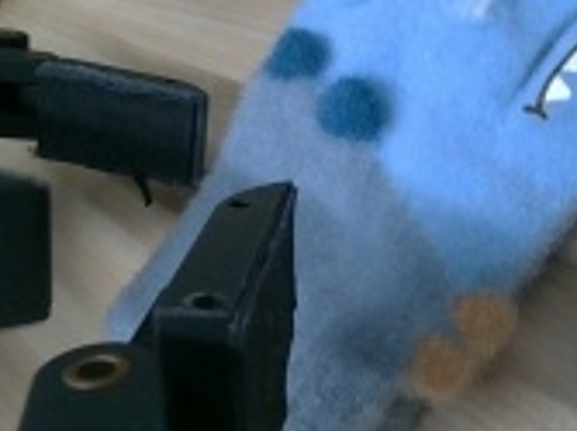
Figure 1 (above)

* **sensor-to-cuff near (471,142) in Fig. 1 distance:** 130mm
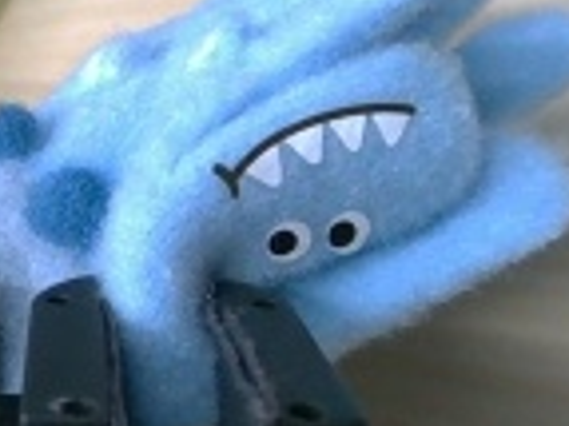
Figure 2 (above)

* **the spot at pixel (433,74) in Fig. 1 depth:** 137mm
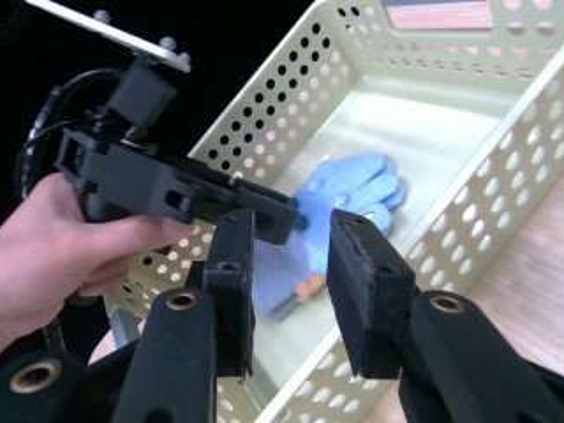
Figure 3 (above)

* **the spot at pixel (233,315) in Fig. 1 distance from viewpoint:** 71mm
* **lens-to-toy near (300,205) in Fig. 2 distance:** 94mm
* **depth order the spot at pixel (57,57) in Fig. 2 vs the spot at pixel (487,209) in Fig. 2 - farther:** the spot at pixel (57,57) in Fig. 2
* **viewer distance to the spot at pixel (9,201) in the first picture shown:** 111mm
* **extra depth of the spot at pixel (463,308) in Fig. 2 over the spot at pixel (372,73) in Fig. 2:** 66mm
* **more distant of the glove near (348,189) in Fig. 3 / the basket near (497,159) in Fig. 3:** the glove
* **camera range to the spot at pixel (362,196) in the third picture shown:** 267mm
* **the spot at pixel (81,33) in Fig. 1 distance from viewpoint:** 258mm
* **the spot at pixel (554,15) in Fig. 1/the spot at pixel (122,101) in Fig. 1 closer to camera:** the spot at pixel (554,15) in Fig. 1
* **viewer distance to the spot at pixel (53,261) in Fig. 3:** 189mm
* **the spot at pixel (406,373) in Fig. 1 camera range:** 122mm
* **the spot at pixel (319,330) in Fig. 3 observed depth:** 248mm
